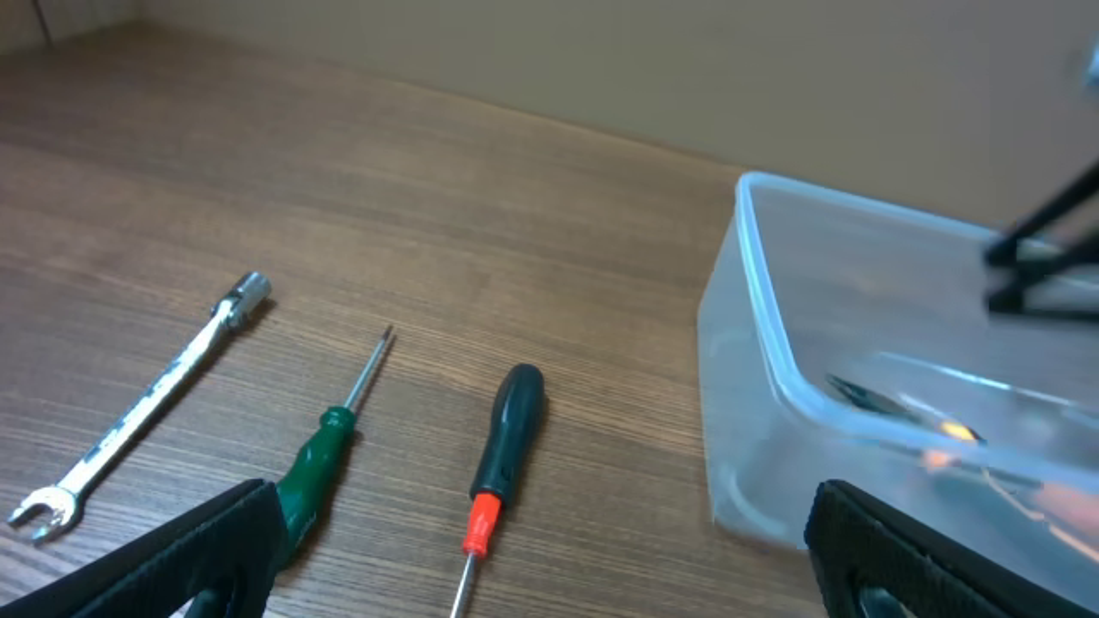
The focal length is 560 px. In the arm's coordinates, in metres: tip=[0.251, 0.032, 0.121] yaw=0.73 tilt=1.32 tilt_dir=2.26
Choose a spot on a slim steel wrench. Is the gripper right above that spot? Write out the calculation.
Slim steel wrench: pixel (59, 498)
Where the gripper would land: below the image
Gap right in the image ≈ -0.160 m
Gap up in the image ≈ 0.058 m
Image right, in the arm's axes = (cos(yaw), sin(yaw)) = (cos(0.73), sin(0.73)) = (0.745, 0.667)
Image up, in the arm's axes = (-sin(yaw), cos(yaw)) = (-0.667, 0.745)
Move = gap right × image right + gap up × image up = -0.160 × (0.745, 0.667) + 0.058 × (-0.667, 0.745) = (-0.158, -0.064) m
New position = tip + move = (0.251, 0.032) + (-0.158, -0.064) = (0.093, -0.032) m
Distance to move = √((-0.158)² + (-0.064)²) = 0.170 m
Lined up (within 0.02 m)? 0.170 ≥ 0.02, so no
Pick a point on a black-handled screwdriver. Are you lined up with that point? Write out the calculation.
Black-handled screwdriver: pixel (521, 395)
Where the gripper would land: below the image
Gap right in the image ≈ 0.008 m
Gap up in the image ≈ 0.127 m
Image right, in the arm's axes = (cos(yaw), sin(yaw)) = (cos(0.73), sin(0.73)) = (0.745, 0.667)
Image up, in the arm's axes = (-sin(yaw), cos(yaw)) = (-0.667, 0.745)
Move = gap right × image right + gap up × image up = 0.008 × (0.745, 0.667) + 0.127 × (-0.667, 0.745) = (-0.079, 0.100) m
New position = tip + move = (0.251, 0.032) + (-0.079, 0.100) = (0.172, 0.132) m
Distance to move = √((-0.079)² + 0.100²) = 0.127 m
Lined up (within 0.02 m)? 0.127 ≥ 0.02, so no
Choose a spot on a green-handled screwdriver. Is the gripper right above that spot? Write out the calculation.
Green-handled screwdriver: pixel (306, 481)
Where the gripper would land: below the image
Gap right in the image ≈ -0.075 m
Gap up in the image ≈ 0.072 m
Image right, in the arm's axes = (cos(yaw), sin(yaw)) = (cos(0.73), sin(0.73)) = (0.745, 0.667)
Image up, in the arm's axes = (-sin(yaw), cos(yaw)) = (-0.667, 0.745)
Move = gap right × image right + gap up × image up = -0.075 × (0.745, 0.667) + 0.072 × (-0.667, 0.745) = (-0.104, 0.004) m
New position = tip + move = (0.251, 0.032) + (-0.104, 0.004) = (0.147, 0.036) m
Distance to move = √((-0.104)² + 0.004²) = 0.104 m
Lined up (within 0.02 m)? 0.104 ≥ 0.02, so no
